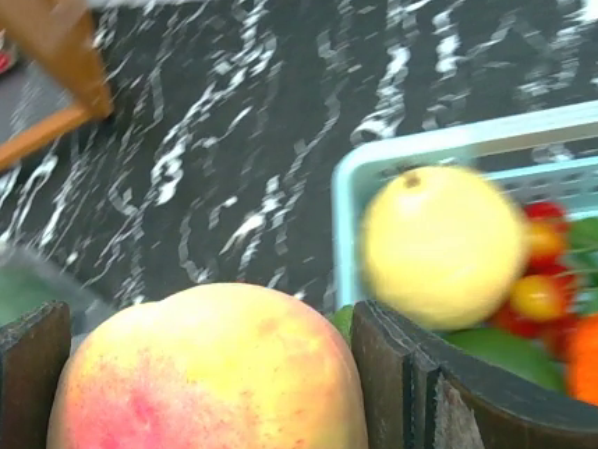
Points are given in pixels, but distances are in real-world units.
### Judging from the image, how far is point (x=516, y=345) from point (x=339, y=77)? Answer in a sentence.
Measured point to point, point (x=516, y=345) and point (x=339, y=77) are 23.5 cm apart.

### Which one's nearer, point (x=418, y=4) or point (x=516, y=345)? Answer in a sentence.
Between point (x=516, y=345) and point (x=418, y=4), the nearer to the camera turns out to be point (x=516, y=345).

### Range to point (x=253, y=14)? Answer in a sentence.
In this image, the depth of point (x=253, y=14) is roughly 46.4 cm.

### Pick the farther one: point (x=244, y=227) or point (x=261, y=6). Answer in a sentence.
Of the two, point (x=244, y=227) and point (x=261, y=6), the farther is point (x=261, y=6).

